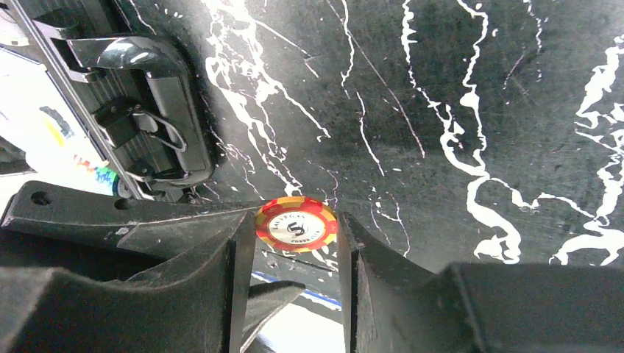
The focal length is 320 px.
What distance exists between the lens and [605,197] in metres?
0.13

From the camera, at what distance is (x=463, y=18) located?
0.374ft

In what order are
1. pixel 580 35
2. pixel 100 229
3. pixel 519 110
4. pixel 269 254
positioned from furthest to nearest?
pixel 269 254 → pixel 100 229 → pixel 519 110 → pixel 580 35

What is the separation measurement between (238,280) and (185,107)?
0.15 meters

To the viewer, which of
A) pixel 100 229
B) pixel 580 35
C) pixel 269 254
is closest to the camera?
pixel 580 35

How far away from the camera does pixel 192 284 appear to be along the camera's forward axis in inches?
2.59

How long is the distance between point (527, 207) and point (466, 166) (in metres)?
0.04

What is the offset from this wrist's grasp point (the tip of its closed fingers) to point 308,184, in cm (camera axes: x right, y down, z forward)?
(0.5, -1.4, 8.4)

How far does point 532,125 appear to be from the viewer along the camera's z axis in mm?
127

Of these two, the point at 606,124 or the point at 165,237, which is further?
the point at 165,237

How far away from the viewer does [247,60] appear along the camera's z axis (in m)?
0.18

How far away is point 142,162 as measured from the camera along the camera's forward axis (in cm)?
26.6

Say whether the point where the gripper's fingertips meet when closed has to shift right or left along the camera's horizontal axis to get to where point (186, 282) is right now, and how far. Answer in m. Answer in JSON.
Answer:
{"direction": "left", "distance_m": 0.018}

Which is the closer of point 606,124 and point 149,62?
point 606,124

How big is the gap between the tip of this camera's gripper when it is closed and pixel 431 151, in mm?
75

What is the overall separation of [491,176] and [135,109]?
0.23m

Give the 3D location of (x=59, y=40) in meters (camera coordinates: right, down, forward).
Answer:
(-0.142, -0.078, 0.177)

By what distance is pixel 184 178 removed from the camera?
0.27 meters

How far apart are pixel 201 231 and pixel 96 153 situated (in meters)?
0.16

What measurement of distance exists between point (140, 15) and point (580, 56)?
0.23m

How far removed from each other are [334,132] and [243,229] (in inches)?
3.58

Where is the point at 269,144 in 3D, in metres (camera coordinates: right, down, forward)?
(-0.030, -0.025, 0.224)

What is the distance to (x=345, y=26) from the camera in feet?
0.45

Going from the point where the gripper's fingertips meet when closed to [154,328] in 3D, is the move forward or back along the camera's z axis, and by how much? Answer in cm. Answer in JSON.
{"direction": "back", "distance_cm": 9.4}

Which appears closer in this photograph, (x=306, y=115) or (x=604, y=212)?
(x=604, y=212)

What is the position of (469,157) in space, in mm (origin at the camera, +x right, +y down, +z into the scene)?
(74, -11, 151)

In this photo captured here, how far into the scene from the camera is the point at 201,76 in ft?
0.69
